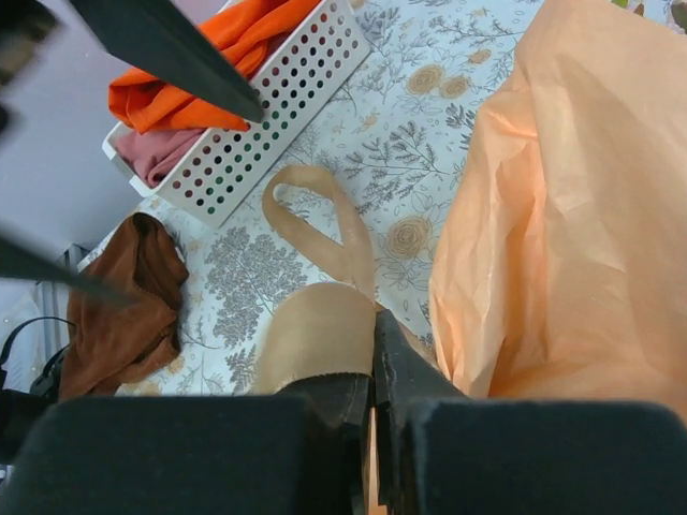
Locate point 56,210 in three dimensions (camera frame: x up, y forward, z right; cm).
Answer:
(6.3, 65.8, -38.9)

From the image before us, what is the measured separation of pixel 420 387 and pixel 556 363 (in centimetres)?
15.7

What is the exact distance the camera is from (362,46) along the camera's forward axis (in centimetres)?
51.3

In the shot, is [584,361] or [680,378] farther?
[584,361]

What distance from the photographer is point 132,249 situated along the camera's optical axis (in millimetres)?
514

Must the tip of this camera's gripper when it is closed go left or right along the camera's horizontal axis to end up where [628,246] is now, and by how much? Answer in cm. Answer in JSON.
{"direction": "right", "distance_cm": 9.3}

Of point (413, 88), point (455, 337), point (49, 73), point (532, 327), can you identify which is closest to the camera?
point (532, 327)

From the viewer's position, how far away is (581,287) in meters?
0.184

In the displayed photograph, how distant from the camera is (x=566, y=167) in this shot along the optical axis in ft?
0.570

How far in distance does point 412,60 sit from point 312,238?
218 millimetres

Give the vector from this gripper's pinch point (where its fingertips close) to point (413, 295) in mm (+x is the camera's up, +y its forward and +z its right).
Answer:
(-8, 188, 42)

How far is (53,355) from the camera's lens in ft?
1.814

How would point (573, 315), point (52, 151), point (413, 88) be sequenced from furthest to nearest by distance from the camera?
1. point (52, 151)
2. point (413, 88)
3. point (573, 315)

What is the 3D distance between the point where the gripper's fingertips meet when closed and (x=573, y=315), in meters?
0.099

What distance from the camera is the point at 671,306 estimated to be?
150 millimetres

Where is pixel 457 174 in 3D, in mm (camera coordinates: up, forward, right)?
(67, 371, 93)

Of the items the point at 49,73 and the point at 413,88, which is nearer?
the point at 413,88

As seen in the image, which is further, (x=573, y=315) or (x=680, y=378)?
(x=573, y=315)

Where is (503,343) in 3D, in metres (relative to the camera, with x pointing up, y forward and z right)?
(-0.042, 0.219, 0.078)

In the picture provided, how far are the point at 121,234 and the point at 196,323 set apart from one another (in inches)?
6.31

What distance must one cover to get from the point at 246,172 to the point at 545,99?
1.216ft

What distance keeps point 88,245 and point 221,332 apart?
0.388 m

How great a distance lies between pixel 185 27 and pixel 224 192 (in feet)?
1.174

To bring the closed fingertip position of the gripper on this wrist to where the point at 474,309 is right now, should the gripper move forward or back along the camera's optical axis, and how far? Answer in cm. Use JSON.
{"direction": "forward", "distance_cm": 7.5}

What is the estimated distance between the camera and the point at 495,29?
1.418 ft

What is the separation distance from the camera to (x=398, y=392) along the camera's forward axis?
8.1 centimetres

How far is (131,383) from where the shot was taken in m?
0.460
